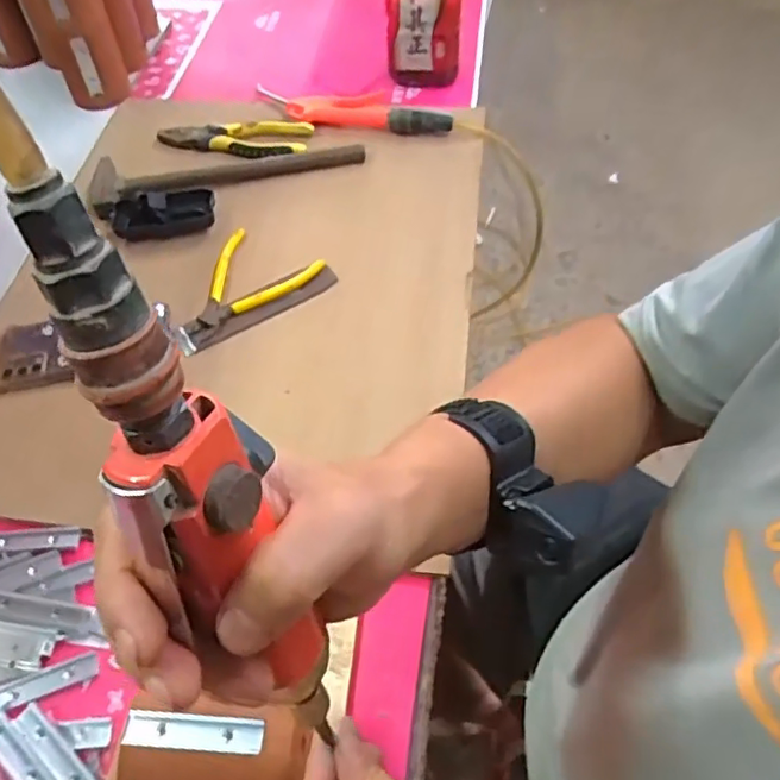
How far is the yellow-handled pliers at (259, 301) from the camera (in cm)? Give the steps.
Opposite edges: (172, 334), (324, 260)
True size across the view: about 17.2 cm
Size in pixels = sqrt((324 - 172)^2 + (334 - 260)^2) = 169 px
Focal length: about 690 px
Distance from the camera = focal length * true size / size in pixels = 690 * 17.2 / 169 = 70.2 cm
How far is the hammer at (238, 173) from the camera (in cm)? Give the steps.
Opposite edges: (87, 204), (362, 145)
True size across the view: about 32.0 cm
Size in pixels = sqrt((362 - 87)^2 + (204 - 145)^2) = 281 px
Distance from the camera = focal length * true size / size in pixels = 690 * 32.0 / 281 = 78.6 cm
